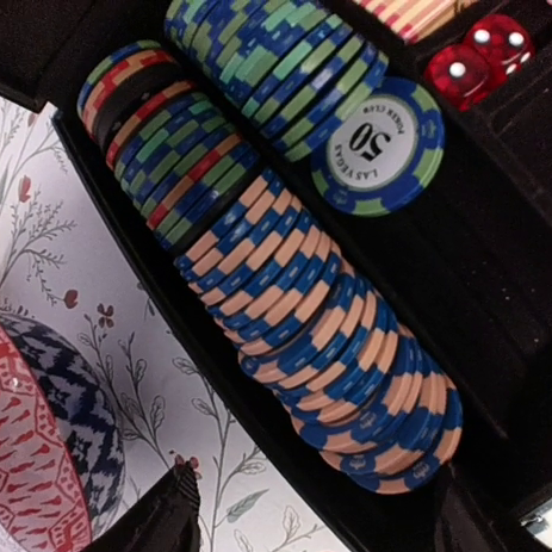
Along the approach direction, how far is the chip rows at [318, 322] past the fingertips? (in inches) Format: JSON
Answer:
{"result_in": 0.6}
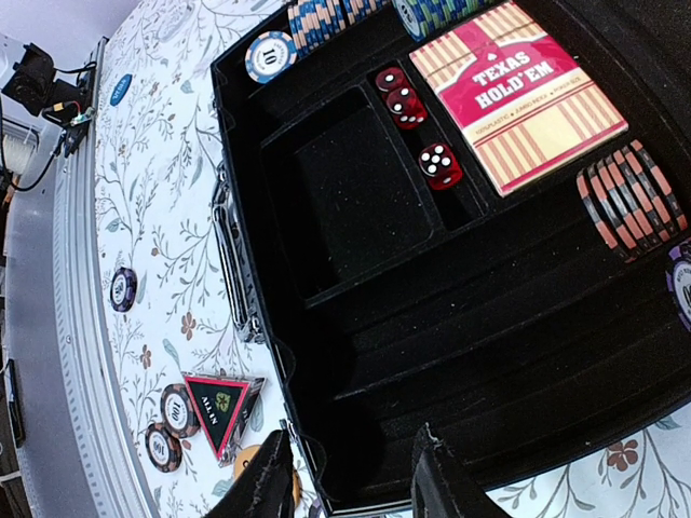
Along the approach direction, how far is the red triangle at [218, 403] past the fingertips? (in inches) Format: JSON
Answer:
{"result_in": 3.2}
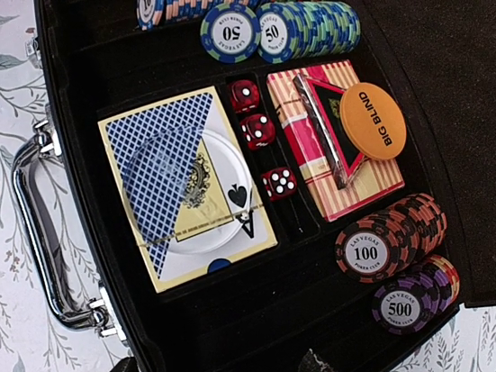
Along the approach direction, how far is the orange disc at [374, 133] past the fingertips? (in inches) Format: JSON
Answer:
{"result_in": 3.8}
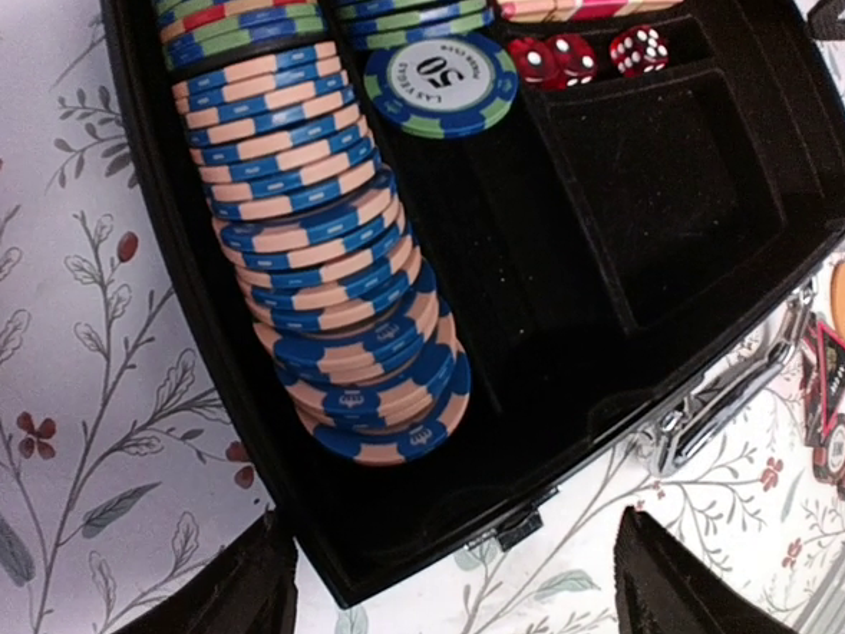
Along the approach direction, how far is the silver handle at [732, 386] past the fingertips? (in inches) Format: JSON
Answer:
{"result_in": 3.1}
